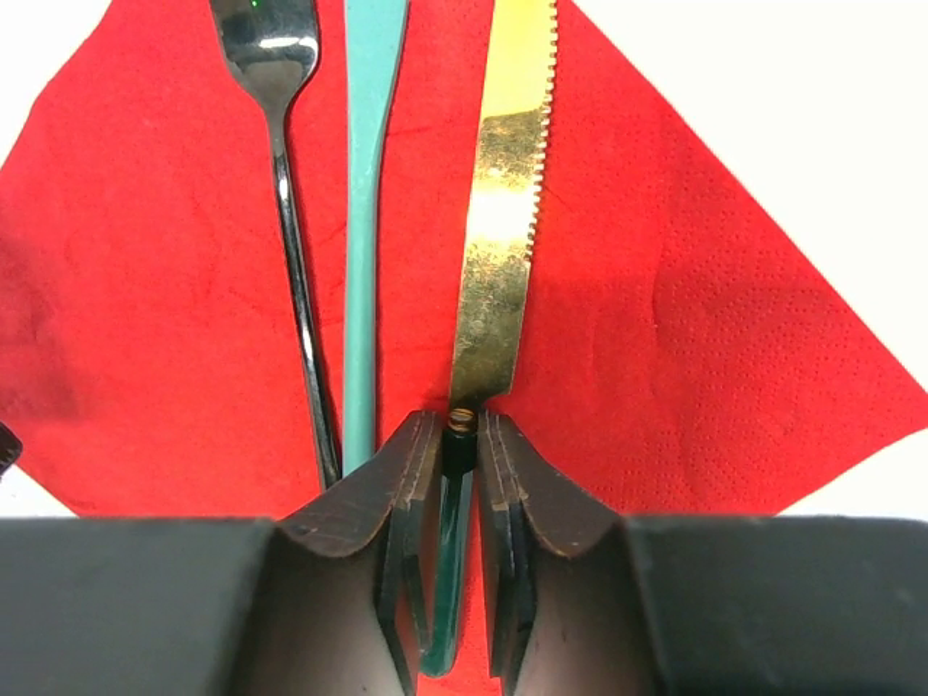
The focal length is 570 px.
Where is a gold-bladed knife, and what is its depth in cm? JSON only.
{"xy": [524, 32], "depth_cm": 12.1}
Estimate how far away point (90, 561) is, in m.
0.031
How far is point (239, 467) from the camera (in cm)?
16.5
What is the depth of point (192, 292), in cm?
14.9
